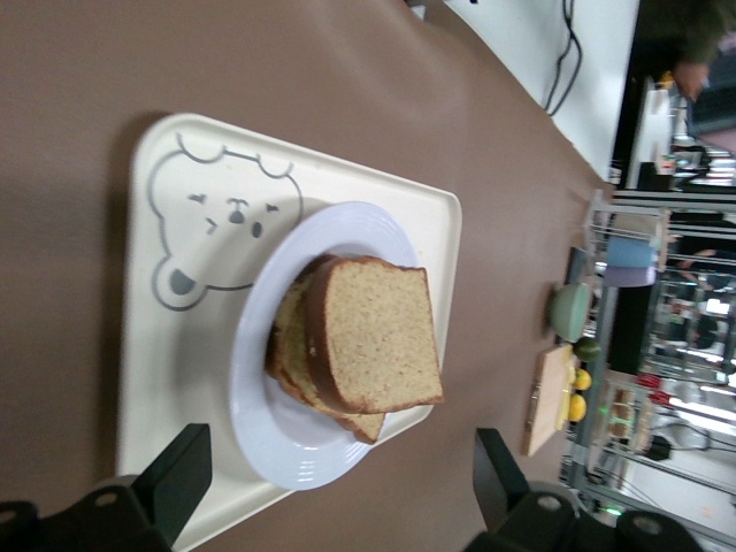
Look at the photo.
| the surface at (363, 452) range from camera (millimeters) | 390 |
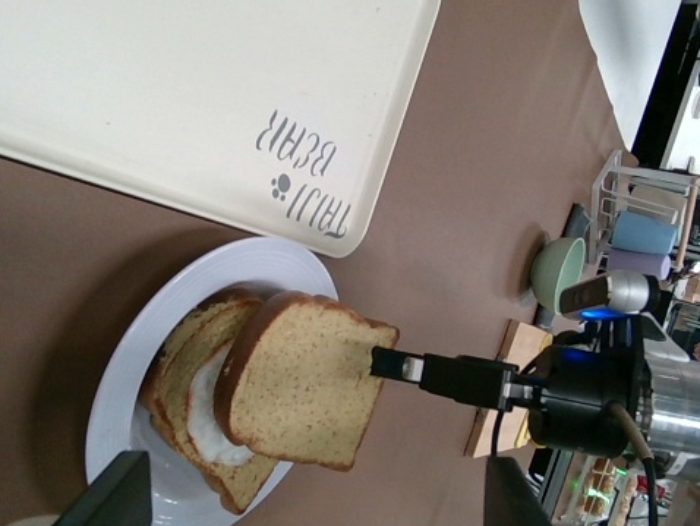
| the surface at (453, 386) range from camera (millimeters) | 377 |
